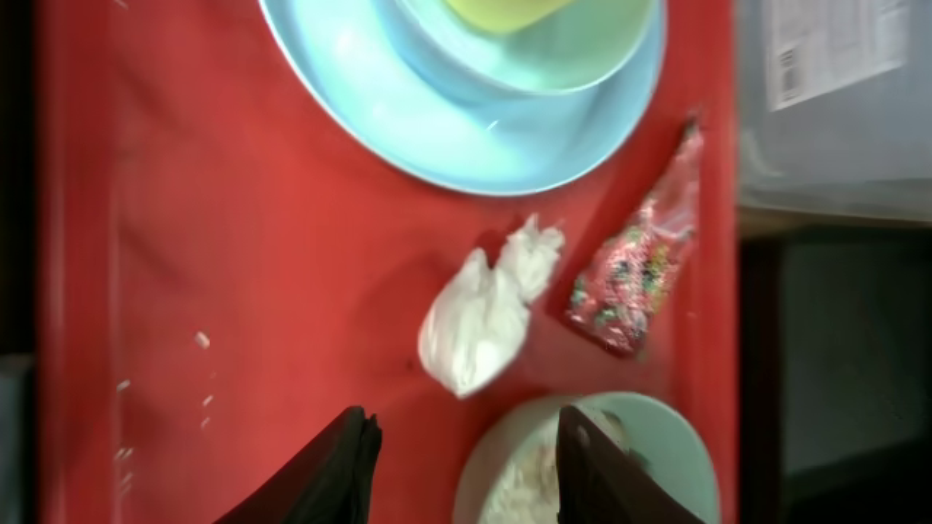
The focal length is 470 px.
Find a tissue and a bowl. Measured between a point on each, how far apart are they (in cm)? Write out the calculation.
Tissue: at (481, 315), depth ≈ 18.0 cm
Bowl: at (677, 446), depth ≈ 19.5 cm
Offset across the image ≈ 10.0 cm
Depth offset = 19.5 - 18.0 = 1.5 cm
Distance = √(offset across the image² + depth offset²) = √(10.0² + 1.5²) = 10.1 cm
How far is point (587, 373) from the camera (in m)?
0.237
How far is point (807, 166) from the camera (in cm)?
30.0
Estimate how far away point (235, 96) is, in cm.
17.5
